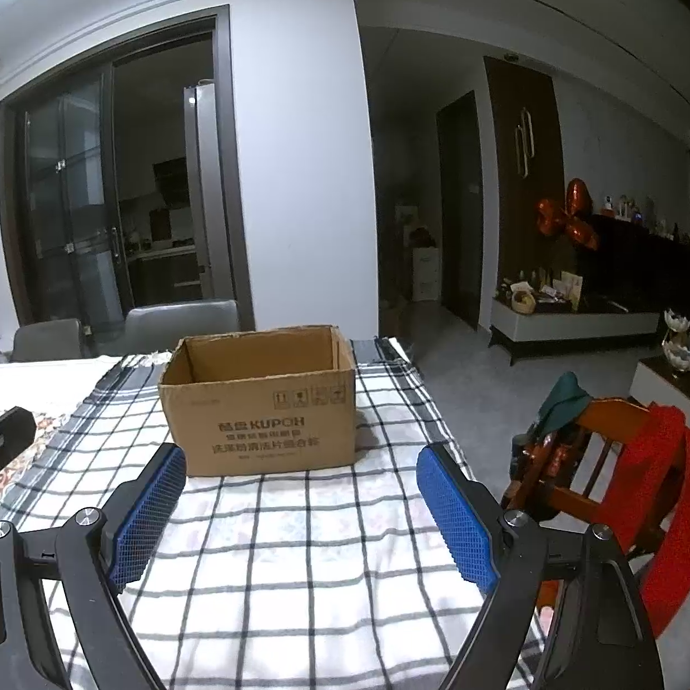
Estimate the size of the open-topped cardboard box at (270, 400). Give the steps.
True size ~ 23.1 cm
Edge pixels: (163, 411), (355, 393)
Apparent size = sqrt((355 - 163)**2 + (411 - 393)**2) = 193 px
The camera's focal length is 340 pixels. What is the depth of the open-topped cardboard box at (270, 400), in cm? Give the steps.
Depth = focal length * true size / apparent size = 340 * 23.1 / 193 = 40.7 cm
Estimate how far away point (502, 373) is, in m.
2.05
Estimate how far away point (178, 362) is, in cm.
46.3
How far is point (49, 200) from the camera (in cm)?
146.9
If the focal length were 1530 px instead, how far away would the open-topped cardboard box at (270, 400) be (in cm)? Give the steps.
Depth = focal length * true size / apparent size = 1530 * 23.1 / 193 = 183.1 cm
